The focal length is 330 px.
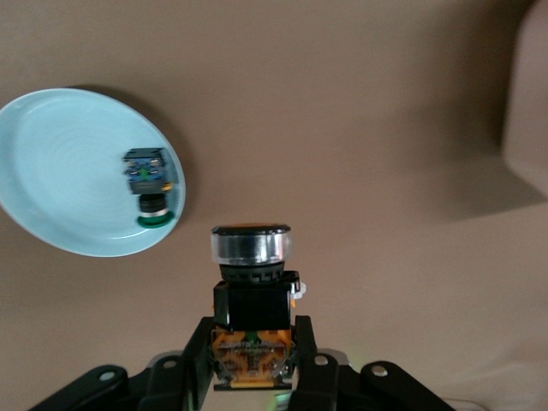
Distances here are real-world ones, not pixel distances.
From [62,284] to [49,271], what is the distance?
23mm

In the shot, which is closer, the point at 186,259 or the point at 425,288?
the point at 186,259

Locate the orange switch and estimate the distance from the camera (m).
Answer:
(251,317), 0.139 m

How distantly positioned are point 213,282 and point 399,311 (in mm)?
281

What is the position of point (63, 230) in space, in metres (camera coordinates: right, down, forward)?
(-0.240, 0.024, 0.371)

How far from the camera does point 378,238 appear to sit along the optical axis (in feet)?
1.398

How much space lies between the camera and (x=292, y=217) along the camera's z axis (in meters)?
0.399

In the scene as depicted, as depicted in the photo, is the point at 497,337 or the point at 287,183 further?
the point at 497,337

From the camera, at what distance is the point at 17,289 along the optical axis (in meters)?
0.415

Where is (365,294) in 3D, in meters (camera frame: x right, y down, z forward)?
(0.127, 0.122, 0.474)

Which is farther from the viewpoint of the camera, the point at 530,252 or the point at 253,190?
the point at 530,252

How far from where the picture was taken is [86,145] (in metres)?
0.331

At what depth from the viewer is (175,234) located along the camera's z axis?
396 millimetres

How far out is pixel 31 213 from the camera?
1.155 feet

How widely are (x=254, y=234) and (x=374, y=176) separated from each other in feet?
0.906

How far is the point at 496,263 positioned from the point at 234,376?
1.531ft

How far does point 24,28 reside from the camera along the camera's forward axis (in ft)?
0.919

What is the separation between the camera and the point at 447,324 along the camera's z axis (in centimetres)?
52.4
